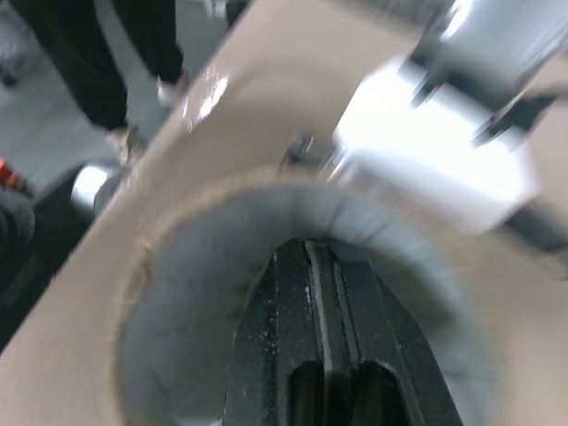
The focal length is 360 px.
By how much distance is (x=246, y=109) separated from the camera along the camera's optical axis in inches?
10.22

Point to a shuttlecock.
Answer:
[198,297]

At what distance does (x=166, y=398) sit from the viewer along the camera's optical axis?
8.3cm

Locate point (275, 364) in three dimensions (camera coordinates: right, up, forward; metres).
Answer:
(-0.001, -0.024, 0.057)

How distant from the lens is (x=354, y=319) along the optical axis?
63mm

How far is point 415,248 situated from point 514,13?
0.09m

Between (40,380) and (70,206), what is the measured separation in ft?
0.84

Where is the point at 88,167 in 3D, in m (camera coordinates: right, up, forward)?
(-0.238, 0.055, 0.436)

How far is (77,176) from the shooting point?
0.42m

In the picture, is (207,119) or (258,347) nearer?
(258,347)

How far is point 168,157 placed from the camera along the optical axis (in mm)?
245

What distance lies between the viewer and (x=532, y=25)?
11.0 centimetres

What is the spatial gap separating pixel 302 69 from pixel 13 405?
0.904ft

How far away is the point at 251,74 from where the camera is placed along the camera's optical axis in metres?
0.27

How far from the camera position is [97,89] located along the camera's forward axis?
0.92m

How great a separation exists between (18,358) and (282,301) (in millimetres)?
203

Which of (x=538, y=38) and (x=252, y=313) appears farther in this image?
(x=538, y=38)

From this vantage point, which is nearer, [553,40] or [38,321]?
[553,40]
